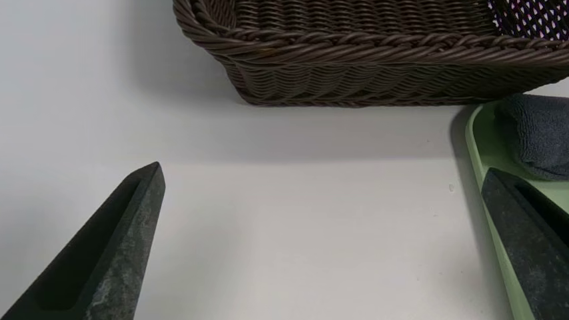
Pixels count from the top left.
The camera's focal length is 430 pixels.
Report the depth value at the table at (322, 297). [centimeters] 26.3
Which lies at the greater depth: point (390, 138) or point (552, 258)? point (390, 138)
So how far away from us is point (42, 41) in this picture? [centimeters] 34.8
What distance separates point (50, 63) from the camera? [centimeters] 33.8
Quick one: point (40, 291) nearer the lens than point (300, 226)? Yes.
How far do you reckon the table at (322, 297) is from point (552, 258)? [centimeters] 18.8
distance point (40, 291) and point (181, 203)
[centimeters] 21.3
